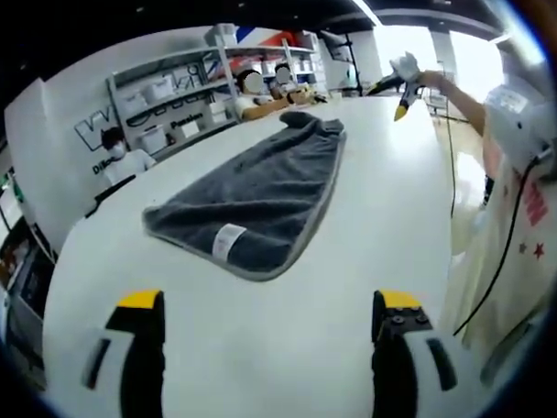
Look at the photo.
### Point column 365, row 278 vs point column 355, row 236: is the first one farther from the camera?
Nope

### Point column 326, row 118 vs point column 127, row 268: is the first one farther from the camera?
Yep

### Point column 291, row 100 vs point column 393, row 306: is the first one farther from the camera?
Yep

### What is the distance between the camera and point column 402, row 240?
The distance between the lens and point column 402, row 240 is 18.5 cm.

